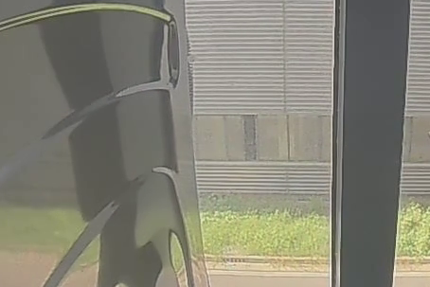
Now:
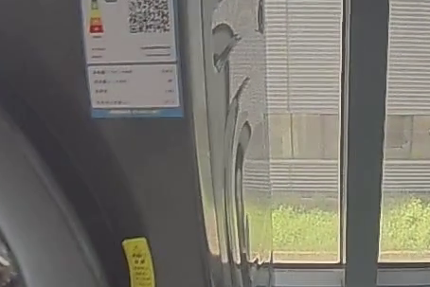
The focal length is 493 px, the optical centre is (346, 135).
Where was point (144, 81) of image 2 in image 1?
out of view
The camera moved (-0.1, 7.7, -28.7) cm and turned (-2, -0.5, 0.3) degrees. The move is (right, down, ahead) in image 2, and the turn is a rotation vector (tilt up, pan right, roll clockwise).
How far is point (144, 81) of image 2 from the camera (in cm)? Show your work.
Match in image 1: out of view, so can't triangulate
Depth: about 30.7 cm
